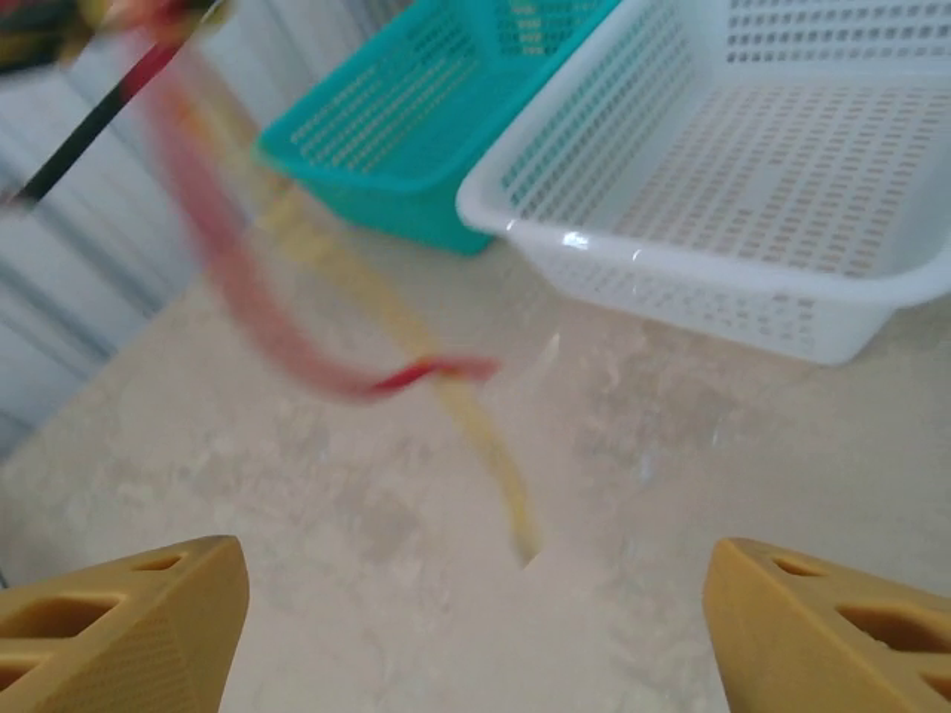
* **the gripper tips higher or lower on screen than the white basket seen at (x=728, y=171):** lower
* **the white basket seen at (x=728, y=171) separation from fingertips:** 430mm
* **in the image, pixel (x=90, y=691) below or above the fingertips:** below
